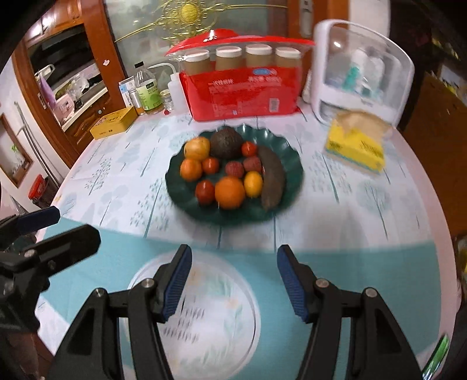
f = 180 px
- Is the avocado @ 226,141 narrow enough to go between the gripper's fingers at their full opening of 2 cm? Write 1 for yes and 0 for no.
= 0
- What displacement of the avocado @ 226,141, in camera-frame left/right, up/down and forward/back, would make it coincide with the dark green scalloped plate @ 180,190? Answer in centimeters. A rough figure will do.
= 8 left / 8 down / 0 forward
